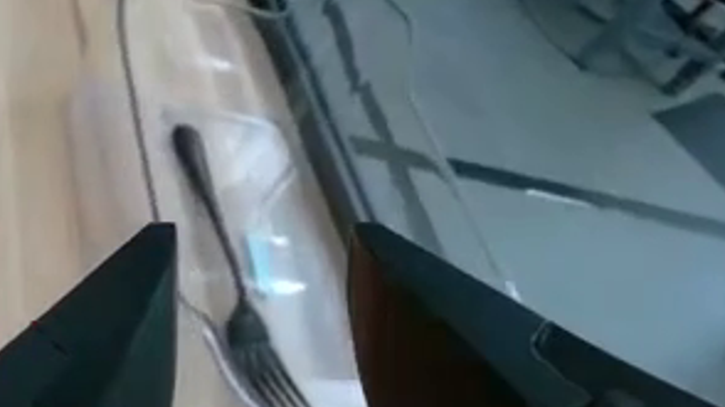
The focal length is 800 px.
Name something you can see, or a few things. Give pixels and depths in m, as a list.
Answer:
- dark fork (247,329): 0.373 m

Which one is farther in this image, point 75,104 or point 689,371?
point 689,371

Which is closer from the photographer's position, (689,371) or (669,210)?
(689,371)

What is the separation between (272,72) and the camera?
0.524 m

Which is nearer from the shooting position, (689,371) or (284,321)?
(284,321)

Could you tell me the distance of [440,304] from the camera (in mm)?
83

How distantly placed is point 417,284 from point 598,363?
0.067ft

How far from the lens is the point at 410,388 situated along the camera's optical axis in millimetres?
86

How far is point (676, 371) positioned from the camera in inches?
89.11

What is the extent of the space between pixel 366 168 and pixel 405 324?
1.333ft

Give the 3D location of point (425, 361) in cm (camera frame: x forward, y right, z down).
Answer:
(8.2, 0.6, 1.5)

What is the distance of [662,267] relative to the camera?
8.453 feet

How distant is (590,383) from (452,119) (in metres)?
2.412

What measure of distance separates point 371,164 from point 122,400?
0.435 meters

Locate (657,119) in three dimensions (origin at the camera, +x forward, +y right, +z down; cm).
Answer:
(333.0, 110.9, -33.5)

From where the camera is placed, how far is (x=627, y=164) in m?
2.919

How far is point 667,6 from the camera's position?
3531mm

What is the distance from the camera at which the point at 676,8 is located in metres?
3.578
